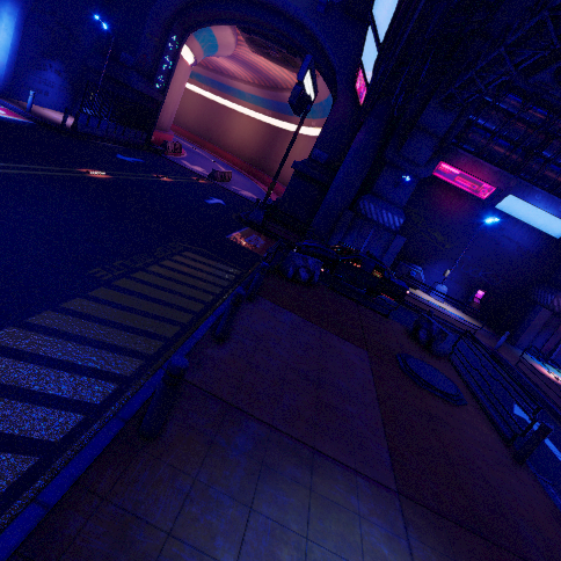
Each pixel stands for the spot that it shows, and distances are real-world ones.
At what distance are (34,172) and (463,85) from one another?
1783 cm

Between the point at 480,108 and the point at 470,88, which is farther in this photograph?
the point at 480,108

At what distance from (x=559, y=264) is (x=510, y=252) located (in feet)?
10.3

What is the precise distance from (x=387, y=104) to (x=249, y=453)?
920 inches

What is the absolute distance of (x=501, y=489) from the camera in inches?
275

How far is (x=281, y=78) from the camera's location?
141ft

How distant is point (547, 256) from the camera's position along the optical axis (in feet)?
81.9

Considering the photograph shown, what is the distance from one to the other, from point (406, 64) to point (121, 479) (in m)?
24.6

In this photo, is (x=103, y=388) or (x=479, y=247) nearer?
(x=103, y=388)

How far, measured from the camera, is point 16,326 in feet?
17.0

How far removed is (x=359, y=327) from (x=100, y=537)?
32.1ft

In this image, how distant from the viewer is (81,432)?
4.16m

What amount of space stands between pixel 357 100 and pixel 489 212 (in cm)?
1127

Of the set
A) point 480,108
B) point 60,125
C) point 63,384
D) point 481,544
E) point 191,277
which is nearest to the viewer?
point 63,384

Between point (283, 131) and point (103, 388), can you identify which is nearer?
point (103, 388)

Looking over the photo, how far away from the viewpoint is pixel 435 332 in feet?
43.7

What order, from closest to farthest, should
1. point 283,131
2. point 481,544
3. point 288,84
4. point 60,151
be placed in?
point 481,544, point 60,151, point 288,84, point 283,131

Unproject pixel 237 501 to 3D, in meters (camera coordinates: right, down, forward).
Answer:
(-0.49, 2.46, 4.10)

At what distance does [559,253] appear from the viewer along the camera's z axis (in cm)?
2482

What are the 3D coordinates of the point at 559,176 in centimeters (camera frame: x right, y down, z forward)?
(1669, -622, 2289)

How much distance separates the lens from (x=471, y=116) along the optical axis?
2212 centimetres

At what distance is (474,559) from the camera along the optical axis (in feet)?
16.5

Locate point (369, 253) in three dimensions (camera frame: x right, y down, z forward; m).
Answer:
(3.88, -1.20, 16.51)
